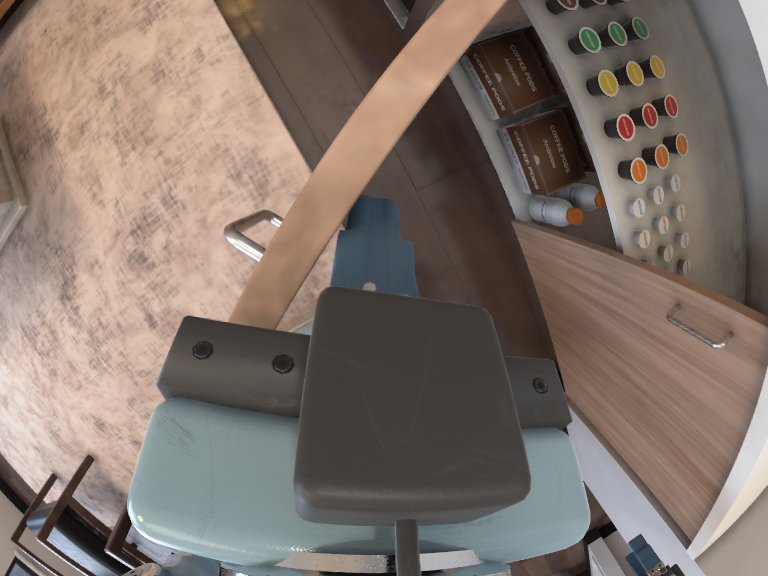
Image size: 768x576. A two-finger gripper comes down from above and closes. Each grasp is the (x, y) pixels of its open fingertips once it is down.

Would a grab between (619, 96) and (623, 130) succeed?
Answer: No

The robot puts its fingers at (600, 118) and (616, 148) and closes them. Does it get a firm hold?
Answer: Yes

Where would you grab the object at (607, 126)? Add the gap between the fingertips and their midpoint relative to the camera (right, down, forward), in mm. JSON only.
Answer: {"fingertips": [[609, 109], [616, 147]], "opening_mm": 67, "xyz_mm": [388, -270, 448]}

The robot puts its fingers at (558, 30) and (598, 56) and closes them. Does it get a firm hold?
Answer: Yes

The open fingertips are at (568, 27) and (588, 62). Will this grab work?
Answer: Yes

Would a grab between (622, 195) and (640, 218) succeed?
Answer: Yes

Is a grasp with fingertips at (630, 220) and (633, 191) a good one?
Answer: Yes

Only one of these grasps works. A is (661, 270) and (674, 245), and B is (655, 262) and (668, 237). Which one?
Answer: B

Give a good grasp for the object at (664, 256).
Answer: [[658, 263], [665, 237]]

